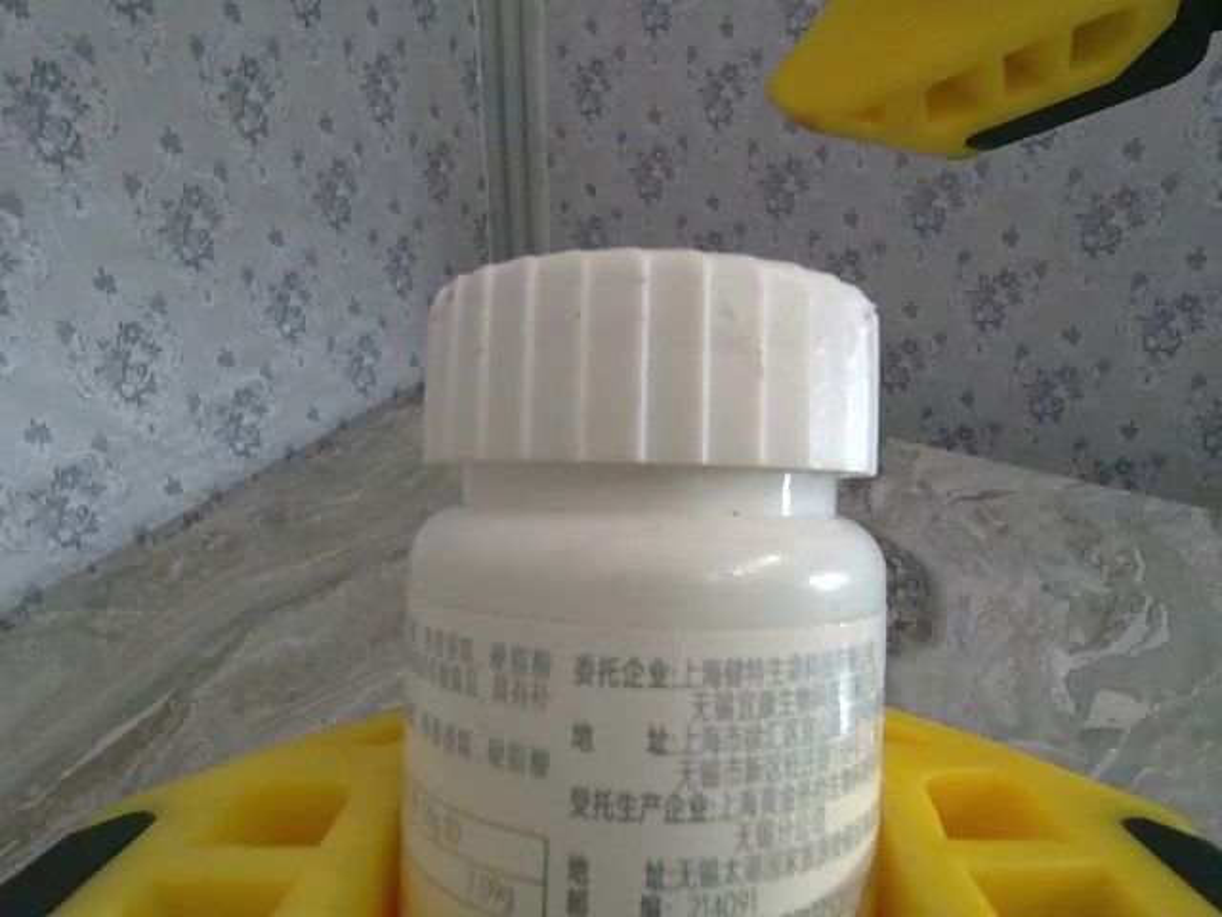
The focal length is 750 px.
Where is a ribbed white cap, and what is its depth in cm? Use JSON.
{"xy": [621, 354], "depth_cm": 5.2}
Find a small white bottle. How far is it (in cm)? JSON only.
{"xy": [646, 606], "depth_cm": 5.0}
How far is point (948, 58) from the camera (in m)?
0.126
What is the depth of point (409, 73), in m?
0.567
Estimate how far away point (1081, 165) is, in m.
0.505
